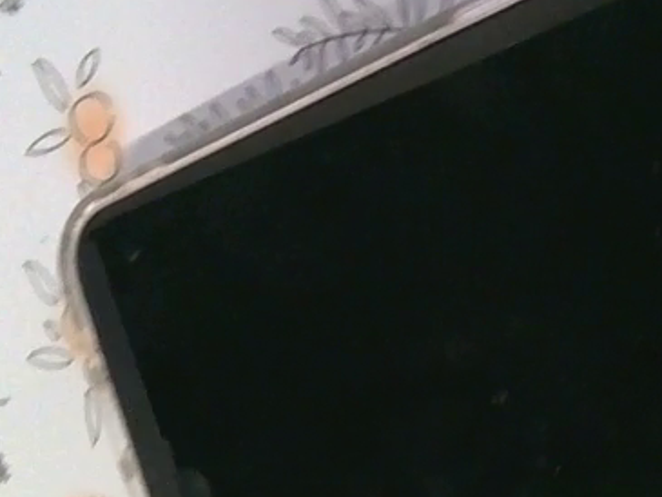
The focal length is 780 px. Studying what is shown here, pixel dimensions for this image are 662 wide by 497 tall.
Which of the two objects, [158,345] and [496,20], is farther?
[158,345]

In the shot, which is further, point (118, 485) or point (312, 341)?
point (118, 485)

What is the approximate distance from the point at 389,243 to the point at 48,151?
0.074 m

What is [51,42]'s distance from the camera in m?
0.153

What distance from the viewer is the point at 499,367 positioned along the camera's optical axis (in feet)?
0.359

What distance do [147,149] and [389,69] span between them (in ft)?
0.166

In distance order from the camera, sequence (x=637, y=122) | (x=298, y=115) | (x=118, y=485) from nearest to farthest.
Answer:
1. (x=637, y=122)
2. (x=298, y=115)
3. (x=118, y=485)

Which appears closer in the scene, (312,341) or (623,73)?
(623,73)

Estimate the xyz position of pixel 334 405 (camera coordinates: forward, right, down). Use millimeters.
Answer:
(122, 1, 25)

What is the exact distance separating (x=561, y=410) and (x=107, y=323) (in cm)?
7.8

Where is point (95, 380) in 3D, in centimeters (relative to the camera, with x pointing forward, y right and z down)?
(15.4, -4.4, 2.5)

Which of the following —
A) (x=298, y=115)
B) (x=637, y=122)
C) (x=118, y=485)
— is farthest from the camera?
(x=118, y=485)

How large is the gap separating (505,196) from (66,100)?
0.087 meters

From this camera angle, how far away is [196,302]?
0.132 metres

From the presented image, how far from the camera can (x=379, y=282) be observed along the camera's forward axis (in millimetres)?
118

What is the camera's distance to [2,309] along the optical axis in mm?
163

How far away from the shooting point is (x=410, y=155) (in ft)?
0.374

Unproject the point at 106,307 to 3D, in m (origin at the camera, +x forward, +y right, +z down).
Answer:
(0.139, -0.038, 0.010)

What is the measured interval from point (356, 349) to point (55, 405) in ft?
0.231

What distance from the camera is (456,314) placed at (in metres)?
0.112

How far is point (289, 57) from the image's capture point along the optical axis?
0.130 metres

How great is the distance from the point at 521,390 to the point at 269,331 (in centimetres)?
4.2

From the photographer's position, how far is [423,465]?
0.116m
